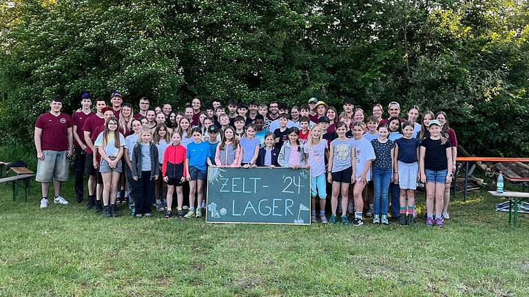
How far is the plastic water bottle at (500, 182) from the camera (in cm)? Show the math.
Endpoints: (500, 171), (500, 193)
Real size ≈ 36.3 cm
Size in pixels = 193 - 171 = 22 px
Focal length ≈ 420 px
Distance from the camera = focal length * real size / size in pixels = 420 * 36.3 / 22 = 693.0 cm
